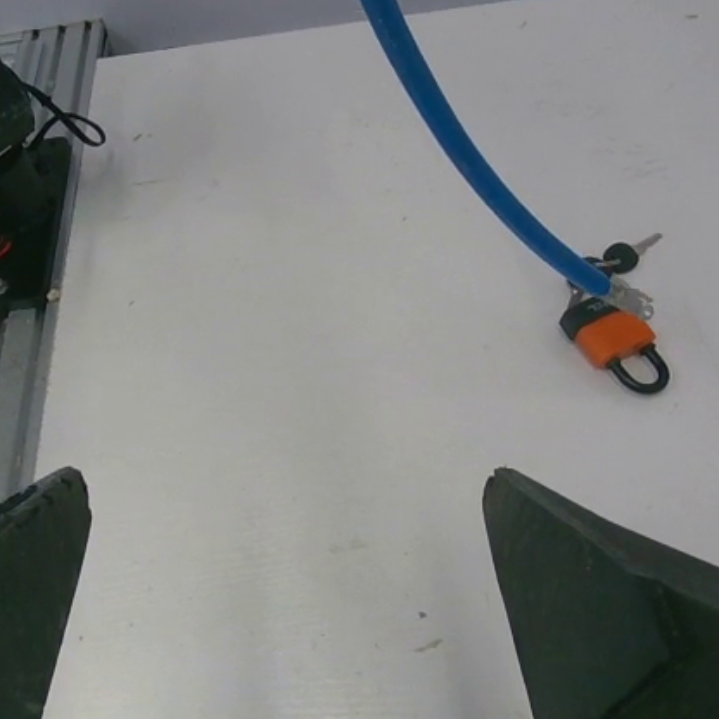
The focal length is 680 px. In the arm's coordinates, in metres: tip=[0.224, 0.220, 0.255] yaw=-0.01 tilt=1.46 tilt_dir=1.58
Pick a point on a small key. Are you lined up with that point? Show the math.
Small key: at (621, 260)
Going straight down, the gripper lands at: (342, 686)
Gap right in the image ≈ 0.206 m
Gap up in the image ≈ 0.279 m
Image right, in the arm's axes = (cos(yaw), sin(yaw)) = (cos(-0.01), sin(-0.01)) = (1.000, -0.010)
Image up, in the arm's axes = (-sin(yaw), cos(yaw)) = (0.010, 1.000)
Move = gap right × image right + gap up × image up = 0.206 × (1.000, -0.010) + 0.279 × (0.010, 1.000) = (0.209, 0.277) m
New position = tip + move = (0.224, 0.220) + (0.209, 0.277) = (0.433, 0.497) m
Length of the move = √(0.209² + 0.277²) = 0.347 m
Lined up (within 0.02 m)? 0.347 ≥ 0.02, so no
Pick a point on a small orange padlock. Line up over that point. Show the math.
Small orange padlock: at (605, 330)
Going straight down, the gripper lands at: (342, 686)
Gap right in the image ≈ 0.174 m
Gap up in the image ≈ 0.205 m
Image right, in the arm's axes = (cos(yaw), sin(yaw)) = (cos(-0.01), sin(-0.01)) = (1.000, -0.010)
Image up, in the arm's axes = (-sin(yaw), cos(yaw)) = (0.010, 1.000)
Move = gap right × image right + gap up × image up = 0.174 × (1.000, -0.010) + 0.205 × (0.010, 1.000) = (0.176, 0.203) m
New position = tip + move = (0.224, 0.220) + (0.176, 0.203) = (0.400, 0.423) m
Length of the move = √(0.176² + 0.203²) = 0.269 m
Lined up already (within 0.02 m)? 0.269 ≥ 0.02, so no
